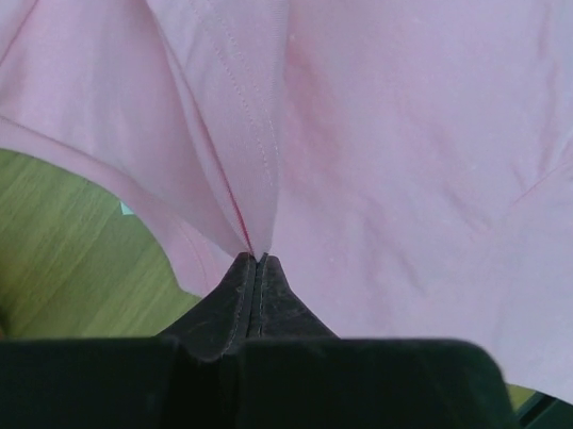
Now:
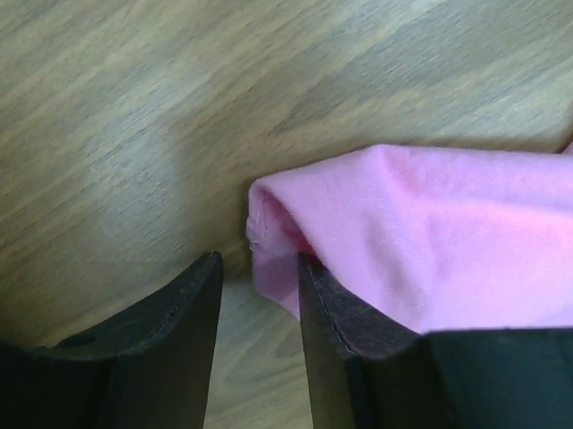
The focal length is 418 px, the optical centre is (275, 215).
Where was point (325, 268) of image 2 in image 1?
on the gripper
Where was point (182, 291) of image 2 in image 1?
on the gripper
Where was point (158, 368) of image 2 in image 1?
on the gripper
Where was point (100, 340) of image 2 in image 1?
on the gripper
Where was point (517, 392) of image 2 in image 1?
on the gripper
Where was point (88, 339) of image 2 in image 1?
on the gripper
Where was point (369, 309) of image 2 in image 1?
on the gripper
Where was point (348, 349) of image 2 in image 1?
on the gripper
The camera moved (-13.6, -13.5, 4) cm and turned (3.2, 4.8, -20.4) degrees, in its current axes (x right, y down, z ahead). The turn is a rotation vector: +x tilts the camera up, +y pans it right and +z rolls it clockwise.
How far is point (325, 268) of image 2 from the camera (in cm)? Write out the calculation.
Match in image 1: it moves with the camera, so can't triangulate
Depth ~ 12.4 cm
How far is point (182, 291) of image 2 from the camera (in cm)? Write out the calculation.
Match in image 1: it moves with the camera, so can't triangulate
Depth ~ 10.5 cm
